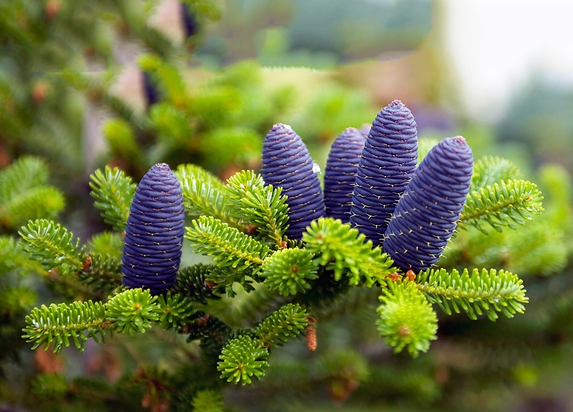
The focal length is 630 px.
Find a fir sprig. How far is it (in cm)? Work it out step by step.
Pixel: (474, 292)
Opposite edges: (417, 283), (527, 299)
Apparent size = √((527 − 417)² + (299 − 283)²) = 111 px
True size ≈ 4.5 cm
Distance = focal length × true size ÷ apparent size = 630 × 4.5 ÷ 111 = 25.5 cm
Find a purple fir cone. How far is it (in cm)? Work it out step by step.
Pixel: (383, 170)
Opposite edges: (367, 238), (401, 103)
Apparent size = √((401 − 367)² + (238 − 103)²) = 139 px
True size ≈ 6.0 cm
Distance = focal length × true size ÷ apparent size = 630 × 6.0 ÷ 139 = 27.2 cm
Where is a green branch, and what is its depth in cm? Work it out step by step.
Pixel: (347, 252)
Opposite edges: (307, 228), (386, 276)
Apparent size = √((386 − 307)² + (276 − 228)²) = 92 px
True size ≈ 3.5 cm
Distance = focal length × true size ÷ apparent size = 630 × 3.5 ÷ 92 = 24.0 cm
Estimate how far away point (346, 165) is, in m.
0.294
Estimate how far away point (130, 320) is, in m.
0.253
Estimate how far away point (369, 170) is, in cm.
26.8
